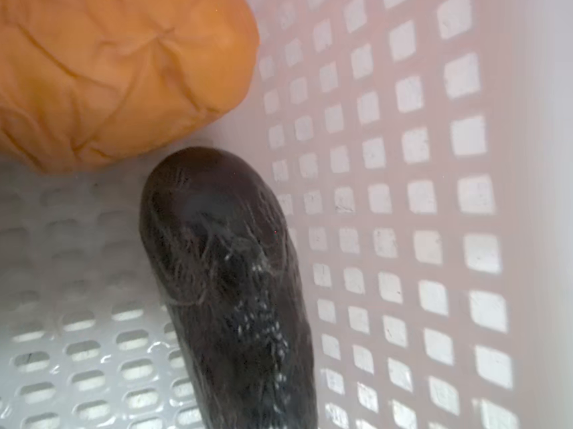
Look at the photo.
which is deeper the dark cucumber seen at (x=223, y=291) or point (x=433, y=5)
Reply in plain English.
It's the dark cucumber seen at (x=223, y=291).
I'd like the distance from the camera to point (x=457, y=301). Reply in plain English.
Roughly 3.7 inches.
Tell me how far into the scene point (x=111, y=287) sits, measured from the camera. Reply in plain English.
Around 5.8 inches.
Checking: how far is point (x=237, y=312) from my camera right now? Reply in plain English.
4.7 inches from the camera.
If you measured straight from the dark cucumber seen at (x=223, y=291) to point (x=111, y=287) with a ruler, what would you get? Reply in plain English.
That's roughly 2.1 inches.
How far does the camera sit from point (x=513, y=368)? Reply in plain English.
Approximately 3.3 inches.
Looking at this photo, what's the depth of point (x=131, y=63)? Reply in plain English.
Estimated at 3.6 inches.
